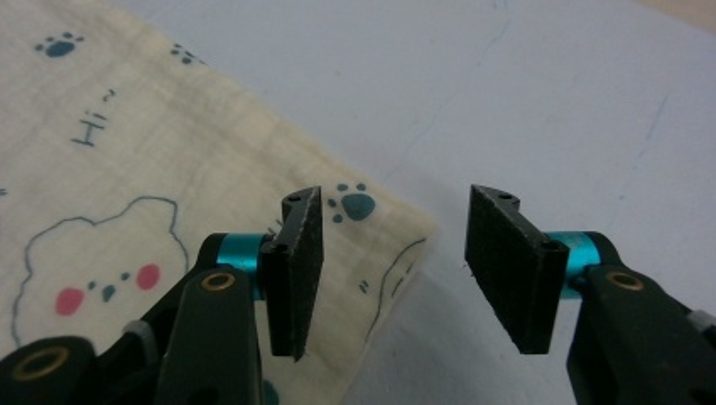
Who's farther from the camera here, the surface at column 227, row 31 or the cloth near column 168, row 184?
The surface at column 227, row 31.
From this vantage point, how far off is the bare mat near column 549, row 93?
14.9 centimetres.
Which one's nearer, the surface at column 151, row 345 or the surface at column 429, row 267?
The surface at column 151, row 345.
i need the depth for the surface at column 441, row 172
13.3 centimetres.
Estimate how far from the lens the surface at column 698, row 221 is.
12.7 centimetres.
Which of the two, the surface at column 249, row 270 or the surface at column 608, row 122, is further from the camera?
The surface at column 608, row 122.
